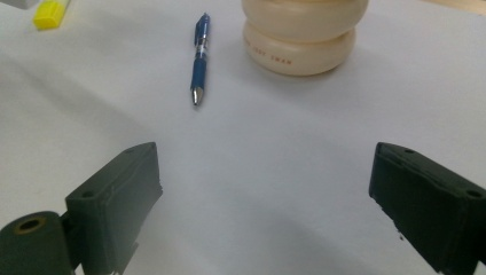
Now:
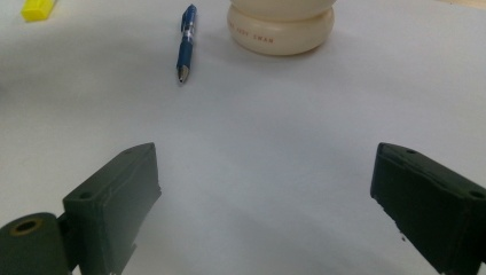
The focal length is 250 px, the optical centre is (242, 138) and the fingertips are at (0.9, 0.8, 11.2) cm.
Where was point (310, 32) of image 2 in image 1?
[329, 54]
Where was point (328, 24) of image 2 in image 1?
[349, 44]
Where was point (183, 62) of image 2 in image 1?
[197, 82]
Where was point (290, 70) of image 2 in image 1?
[308, 93]
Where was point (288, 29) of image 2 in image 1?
[306, 50]
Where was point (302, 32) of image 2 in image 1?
[320, 54]
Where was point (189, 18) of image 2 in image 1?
[202, 31]
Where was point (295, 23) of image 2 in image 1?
[314, 45]
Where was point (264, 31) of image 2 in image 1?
[281, 51]
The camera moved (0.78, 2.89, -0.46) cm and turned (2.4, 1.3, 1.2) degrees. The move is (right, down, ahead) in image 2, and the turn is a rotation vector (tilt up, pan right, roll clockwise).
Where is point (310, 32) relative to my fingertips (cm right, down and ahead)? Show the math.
Same point in image 1: (329, 54)
Lens distortion: small
Without the rotation = (329, 54) rotated by (-2.4, -1.3, -1.2) degrees = (320, 64)
Parallax in y = 64 - 32 = 32 px
Pixels from centre = 64 - 138 = -74 px
Depth = (focal length * move down - pixels from centre * move ahead) / parallax = (250 * 2.89 - (-74) * (-0.46)) / 32 = (722.5 - 34.04) / 32 = 688.46 / 32 = 21.5 cm
Right of the camera = (x - centre x) * depth / focal length = (310 - 242) * 21.5 / 250 = 5.8 cm
Down from the camera = (y - centre y) * depth / focal length = (32 - 138) * 21.5 / 250 = -9.1 cm
From the fingertips = (right, down, depth) - fingertips = (5.8, -9.1, 21.5) - (0.9, 0.8, 11.2) = (4.9, -9.9, 10.3) cm
Would closing now pinch that exact spot? no
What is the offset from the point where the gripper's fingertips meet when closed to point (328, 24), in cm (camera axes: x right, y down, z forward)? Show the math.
Same point in image 1: (349, 44)
Lens distortion: small
Without the rotation = (349, 44) rotated by (-2.4, -1.3, -1.2) degrees = (339, 54)
Parallax in y = 54 - 24 = 30 px
Pixels from centre = 54 - 138 = -84 px
Depth = (focal length * move down - pixels from centre * move ahead) / parallax = (250 * 2.89 - (-84) * (-0.46)) / 30 = (722.5 - 38.64) / 30 = 683.86 / 30 = 22.8 cm
Right of the camera: about 8.0 cm
Down from the camera: about -10.5 cm
From the fingertips = (right, down, depth) - fingertips = (8.0, -10.5, 22.8) - (0.9, 0.8, 11.2) = (7.1, -11.3, 11.6) cm
Would closing now pinch that exact spot? no
